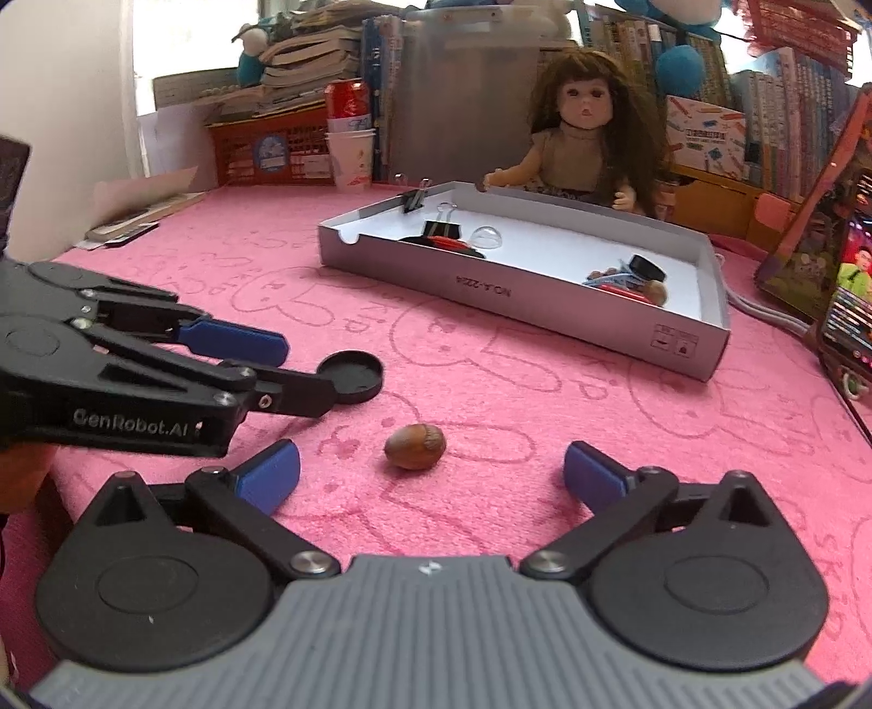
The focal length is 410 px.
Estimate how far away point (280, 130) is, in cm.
65.7
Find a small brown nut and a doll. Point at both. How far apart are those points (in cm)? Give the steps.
Small brown nut: at (416, 446), depth ≈ 15.1 cm
Doll: at (598, 131), depth ≈ 40.2 cm
Gap in the image plane ≈ 35.4 cm
Depth gap = 40.2 − 15.1 = 25.1 cm
Straight-line distance = √(gap in the image plane² + depth gap²) = √(35.4² + 25.1²) = 43.4 cm
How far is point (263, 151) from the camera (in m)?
0.698
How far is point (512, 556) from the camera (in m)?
0.123
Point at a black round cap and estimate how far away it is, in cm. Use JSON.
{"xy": [355, 372], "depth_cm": 20.2}
